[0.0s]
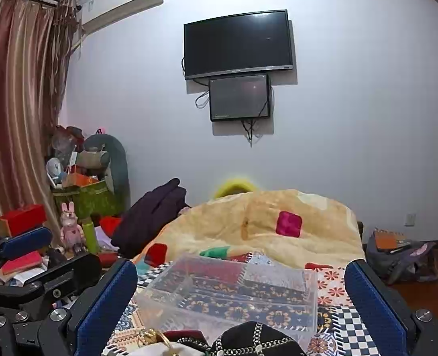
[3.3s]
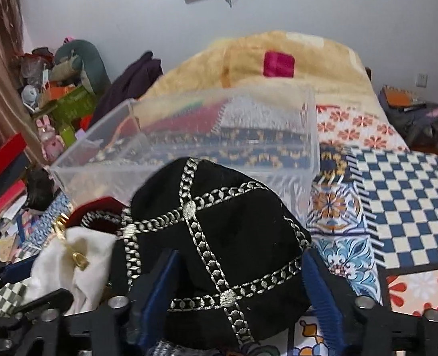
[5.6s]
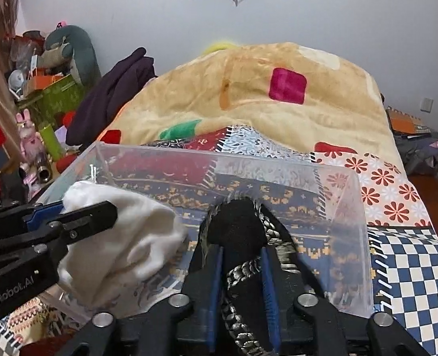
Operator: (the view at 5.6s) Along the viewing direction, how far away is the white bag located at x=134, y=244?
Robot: Close to 0.17 metres.
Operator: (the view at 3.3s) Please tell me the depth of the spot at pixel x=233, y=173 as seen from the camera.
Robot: Somewhere near 0.13 metres.
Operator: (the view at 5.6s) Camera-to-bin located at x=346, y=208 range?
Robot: It's 0.17 metres away.
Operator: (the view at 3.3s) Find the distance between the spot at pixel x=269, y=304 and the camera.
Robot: It's about 0.10 metres away.
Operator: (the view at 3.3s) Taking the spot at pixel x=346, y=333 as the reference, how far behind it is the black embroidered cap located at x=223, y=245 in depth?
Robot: That's about 0.06 metres.
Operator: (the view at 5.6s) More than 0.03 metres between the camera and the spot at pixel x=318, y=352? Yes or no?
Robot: yes
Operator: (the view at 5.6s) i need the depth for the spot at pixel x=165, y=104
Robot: 0.64 metres from the camera.
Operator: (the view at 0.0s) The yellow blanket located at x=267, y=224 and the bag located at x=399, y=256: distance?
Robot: About 0.95 metres apart.
